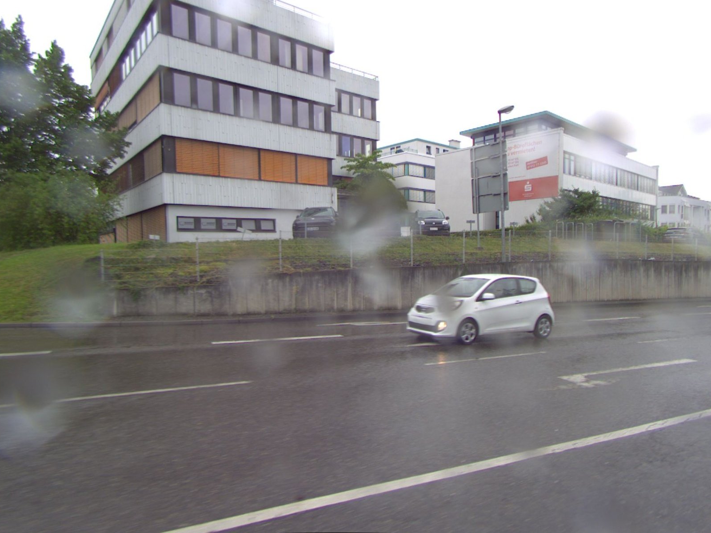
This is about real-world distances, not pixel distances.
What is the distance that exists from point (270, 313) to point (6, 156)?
15207mm

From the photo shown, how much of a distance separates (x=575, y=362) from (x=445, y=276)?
937cm

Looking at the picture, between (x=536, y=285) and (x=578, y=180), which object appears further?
(x=578, y=180)

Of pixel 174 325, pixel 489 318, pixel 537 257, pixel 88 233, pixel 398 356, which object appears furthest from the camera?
pixel 537 257

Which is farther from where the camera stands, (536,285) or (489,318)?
(536,285)

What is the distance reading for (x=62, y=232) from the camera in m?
16.7

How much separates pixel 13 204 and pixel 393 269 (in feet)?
46.0

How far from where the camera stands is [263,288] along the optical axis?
13294 mm

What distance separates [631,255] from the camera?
75.5ft

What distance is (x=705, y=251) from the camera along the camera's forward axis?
2681cm

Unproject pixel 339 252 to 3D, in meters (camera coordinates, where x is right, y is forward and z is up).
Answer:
(-0.59, 15.99, 0.50)

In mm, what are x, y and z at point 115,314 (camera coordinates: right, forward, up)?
(-6483, 11539, -1244)

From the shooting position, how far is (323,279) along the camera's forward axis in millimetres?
14257

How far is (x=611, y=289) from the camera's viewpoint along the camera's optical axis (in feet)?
72.2

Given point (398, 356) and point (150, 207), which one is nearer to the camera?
point (398, 356)

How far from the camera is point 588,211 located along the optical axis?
37.3 m

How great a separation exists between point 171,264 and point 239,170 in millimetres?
11387

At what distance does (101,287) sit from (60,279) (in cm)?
170

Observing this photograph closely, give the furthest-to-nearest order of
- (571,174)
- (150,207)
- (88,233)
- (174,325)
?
(571,174), (150,207), (88,233), (174,325)

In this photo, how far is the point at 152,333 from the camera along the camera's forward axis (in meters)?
11.9

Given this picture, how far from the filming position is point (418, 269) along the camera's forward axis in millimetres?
16119

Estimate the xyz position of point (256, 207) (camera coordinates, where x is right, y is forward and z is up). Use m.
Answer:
(-5.58, 24.29, 3.19)

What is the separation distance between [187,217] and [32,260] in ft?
29.6
